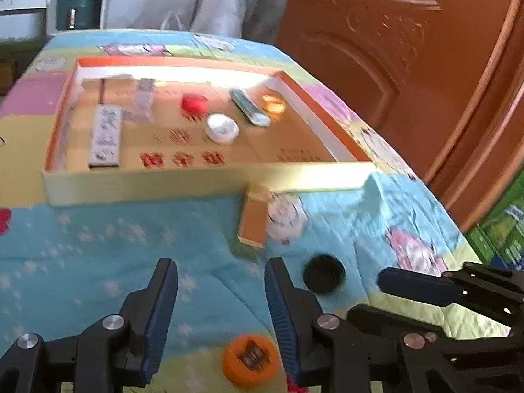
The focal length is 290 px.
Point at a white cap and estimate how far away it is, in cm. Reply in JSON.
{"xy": [221, 129], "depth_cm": 28.2}
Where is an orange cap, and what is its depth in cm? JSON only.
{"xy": [250, 357], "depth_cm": 13.8}
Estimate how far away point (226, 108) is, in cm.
34.3
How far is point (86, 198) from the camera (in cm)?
19.5
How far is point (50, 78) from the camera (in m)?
0.328
